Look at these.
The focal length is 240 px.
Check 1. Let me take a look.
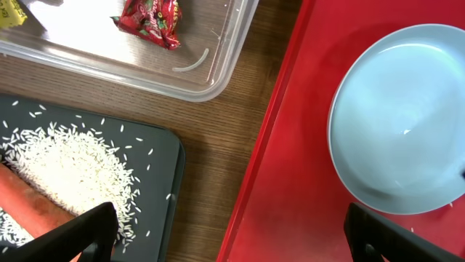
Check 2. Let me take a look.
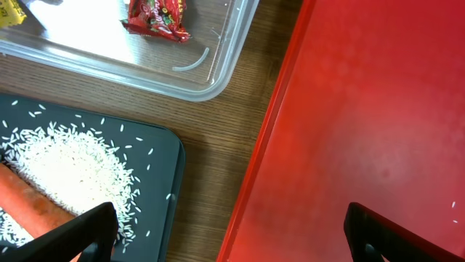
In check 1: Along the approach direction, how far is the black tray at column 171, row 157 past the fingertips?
About 12.6 cm
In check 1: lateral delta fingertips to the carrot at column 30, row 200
18.1 cm left
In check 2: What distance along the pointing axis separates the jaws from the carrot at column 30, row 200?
About 8.9 cm
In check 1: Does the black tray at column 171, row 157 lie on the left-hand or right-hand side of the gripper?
Left
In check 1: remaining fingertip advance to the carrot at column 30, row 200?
About 9.0 cm
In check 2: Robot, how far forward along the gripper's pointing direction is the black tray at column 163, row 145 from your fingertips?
About 12.8 cm
